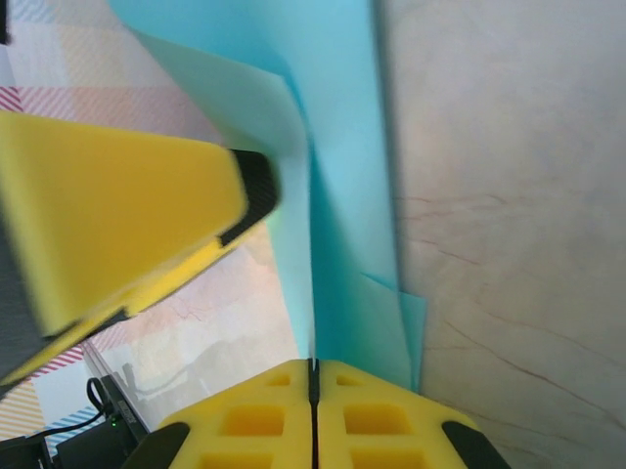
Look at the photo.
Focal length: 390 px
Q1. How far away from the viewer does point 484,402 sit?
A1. 74 millimetres

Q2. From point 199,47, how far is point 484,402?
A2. 118 millimetres

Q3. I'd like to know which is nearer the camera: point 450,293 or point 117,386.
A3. point 450,293

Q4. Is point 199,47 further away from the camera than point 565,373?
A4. yes

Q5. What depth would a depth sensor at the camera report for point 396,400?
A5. 69 millimetres

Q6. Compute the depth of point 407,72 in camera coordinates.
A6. 70 millimetres

